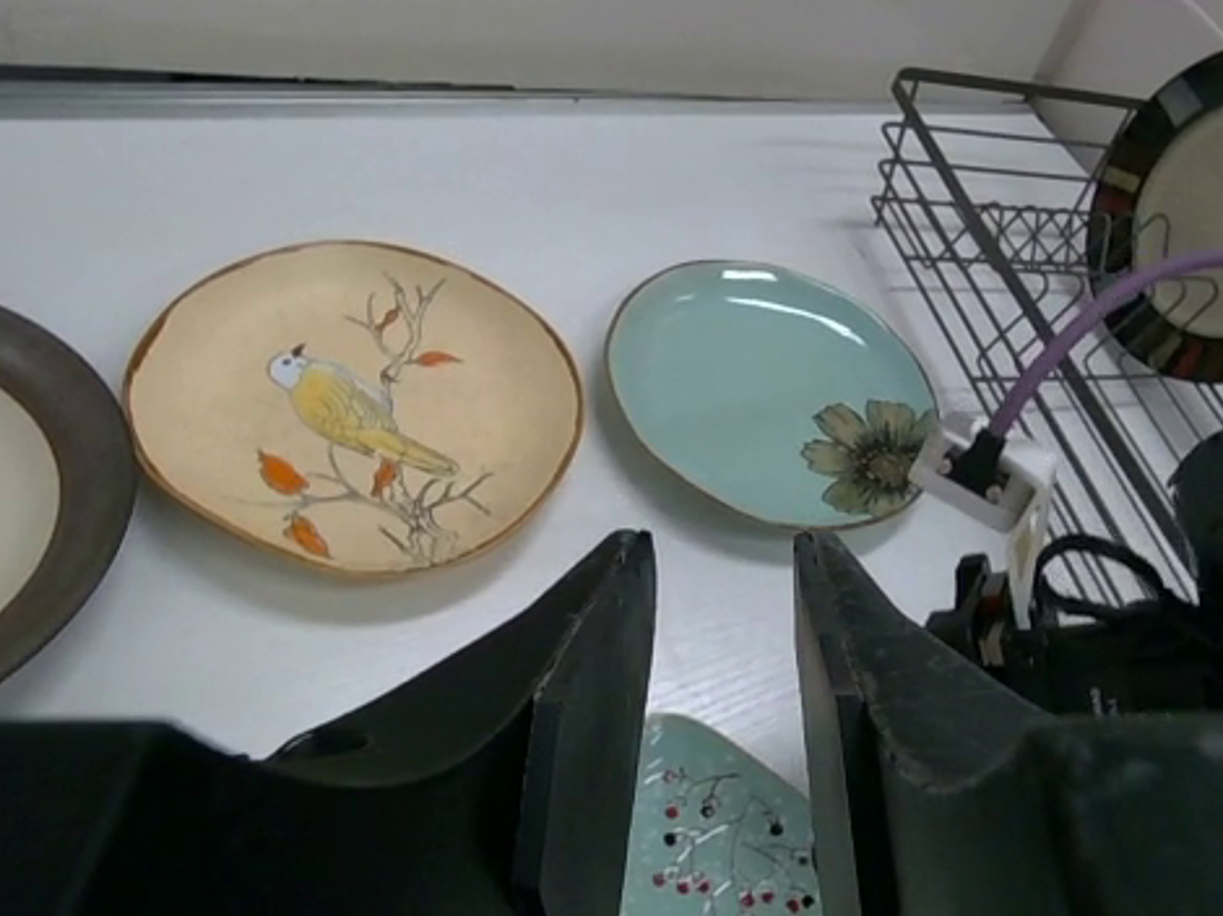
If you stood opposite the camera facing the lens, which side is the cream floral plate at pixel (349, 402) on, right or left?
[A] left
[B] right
[B]
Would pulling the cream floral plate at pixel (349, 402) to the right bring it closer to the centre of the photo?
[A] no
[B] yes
[B]
